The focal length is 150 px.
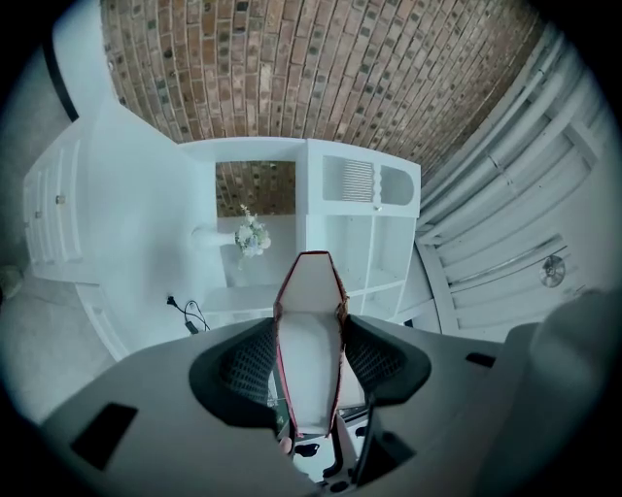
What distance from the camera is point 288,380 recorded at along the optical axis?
88mm

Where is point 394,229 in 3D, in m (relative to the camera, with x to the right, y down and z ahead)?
(0.572, -0.111, 0.928)

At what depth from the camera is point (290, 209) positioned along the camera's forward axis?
134.1cm

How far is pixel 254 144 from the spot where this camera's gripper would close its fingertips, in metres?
0.673

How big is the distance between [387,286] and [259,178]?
3.689ft

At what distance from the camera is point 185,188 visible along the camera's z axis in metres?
0.493

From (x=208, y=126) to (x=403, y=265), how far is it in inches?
55.78

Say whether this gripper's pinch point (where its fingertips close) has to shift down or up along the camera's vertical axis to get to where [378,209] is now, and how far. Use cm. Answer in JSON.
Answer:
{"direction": "up", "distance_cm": 23.0}

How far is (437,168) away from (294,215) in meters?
1.454

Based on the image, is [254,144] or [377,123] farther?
[377,123]

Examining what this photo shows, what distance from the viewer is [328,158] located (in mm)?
575

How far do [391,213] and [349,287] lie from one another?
463 millimetres

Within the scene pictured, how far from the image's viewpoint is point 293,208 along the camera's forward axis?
4.371 ft

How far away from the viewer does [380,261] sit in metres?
1.056

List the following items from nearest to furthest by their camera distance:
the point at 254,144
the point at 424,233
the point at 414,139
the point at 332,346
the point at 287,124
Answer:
the point at 332,346
the point at 254,144
the point at 287,124
the point at 414,139
the point at 424,233

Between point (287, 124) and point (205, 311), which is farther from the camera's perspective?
point (287, 124)

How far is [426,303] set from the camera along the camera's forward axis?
52.77 inches

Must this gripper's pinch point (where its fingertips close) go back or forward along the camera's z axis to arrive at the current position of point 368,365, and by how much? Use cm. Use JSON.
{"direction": "back", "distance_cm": 4.5}

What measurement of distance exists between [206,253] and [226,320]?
1.524 feet

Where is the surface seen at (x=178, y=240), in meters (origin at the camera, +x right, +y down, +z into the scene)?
(-0.517, -0.021, 0.461)

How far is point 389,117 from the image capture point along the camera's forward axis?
0.644 m

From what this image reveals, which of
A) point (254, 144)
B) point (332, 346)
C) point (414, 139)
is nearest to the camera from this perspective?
point (332, 346)

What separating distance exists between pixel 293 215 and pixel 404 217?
0.970m

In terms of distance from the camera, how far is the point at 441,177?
3.429 feet

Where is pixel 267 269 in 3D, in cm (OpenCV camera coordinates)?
(-36.6, 20.2, 121.6)

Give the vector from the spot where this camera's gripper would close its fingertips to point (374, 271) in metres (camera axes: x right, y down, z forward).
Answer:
(0.454, 0.132, 0.894)

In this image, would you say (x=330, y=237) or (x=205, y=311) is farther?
(x=330, y=237)
